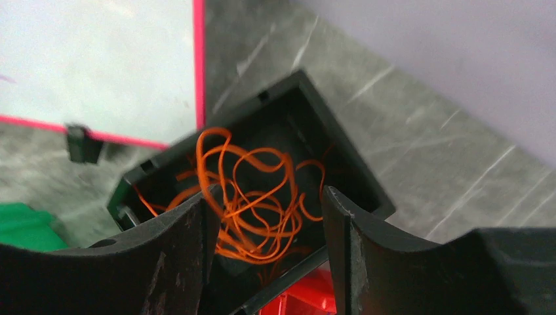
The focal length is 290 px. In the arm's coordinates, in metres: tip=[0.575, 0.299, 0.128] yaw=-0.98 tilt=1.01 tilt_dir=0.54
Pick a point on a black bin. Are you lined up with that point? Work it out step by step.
Black bin: pixel (284, 121)
Spot straight below the gripper: (266, 194)
Error right in the picture ≈ 0.017 m
Error up in the picture ≈ 0.068 m
Picture right, in the arm's axes = (cos(yaw), sin(yaw)) = (cos(-0.98), sin(-0.98)) = (0.557, -0.830)
Picture up, in the arm's axes = (-sin(yaw), cos(yaw)) = (0.830, 0.557)
Move = error right × picture right + error up × picture up = 0.017 × (0.557, -0.830) + 0.068 × (0.830, 0.557) = (0.066, 0.024) m
New position = tip + move = (0.575, 0.299) + (0.066, 0.024) = (0.641, 0.323) m
Length of the move = √(0.066² + 0.024²) = 0.070 m
Lined up (within 0.02 m)? 0.070 ≥ 0.02, so no
